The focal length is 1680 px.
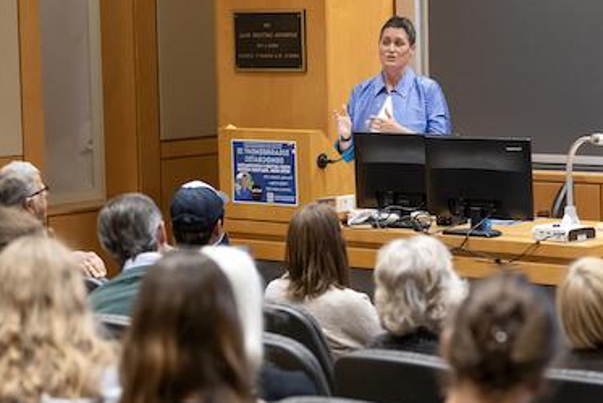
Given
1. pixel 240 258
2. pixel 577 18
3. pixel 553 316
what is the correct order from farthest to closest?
1. pixel 577 18
2. pixel 240 258
3. pixel 553 316

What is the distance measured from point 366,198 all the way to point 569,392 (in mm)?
3812

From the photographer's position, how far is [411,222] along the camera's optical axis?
723 cm

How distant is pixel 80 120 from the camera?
407 inches

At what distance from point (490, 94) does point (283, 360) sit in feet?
16.7

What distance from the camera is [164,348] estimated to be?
279cm

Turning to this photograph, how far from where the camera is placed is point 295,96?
8769 mm

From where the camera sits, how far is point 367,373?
12.3 feet

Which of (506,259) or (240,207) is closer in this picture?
(506,259)

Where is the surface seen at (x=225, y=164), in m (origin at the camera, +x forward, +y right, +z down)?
(8.86, -0.40, -0.20)

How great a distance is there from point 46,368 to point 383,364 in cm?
86

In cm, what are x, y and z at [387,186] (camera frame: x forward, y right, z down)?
(720, 37, -6)

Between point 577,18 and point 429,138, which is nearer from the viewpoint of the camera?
point 429,138

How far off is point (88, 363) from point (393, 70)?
479 centimetres

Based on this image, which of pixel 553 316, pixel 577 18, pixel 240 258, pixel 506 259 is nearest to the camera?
pixel 553 316

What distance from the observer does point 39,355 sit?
319cm

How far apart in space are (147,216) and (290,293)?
0.48 meters

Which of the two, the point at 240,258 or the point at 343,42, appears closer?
the point at 240,258

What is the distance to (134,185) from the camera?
10.4 metres

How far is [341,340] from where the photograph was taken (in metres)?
4.86

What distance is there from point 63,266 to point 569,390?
3.55 ft

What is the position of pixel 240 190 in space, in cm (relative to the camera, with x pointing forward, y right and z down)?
(866, -32, -6)

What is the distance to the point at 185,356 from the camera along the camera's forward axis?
2.78 meters
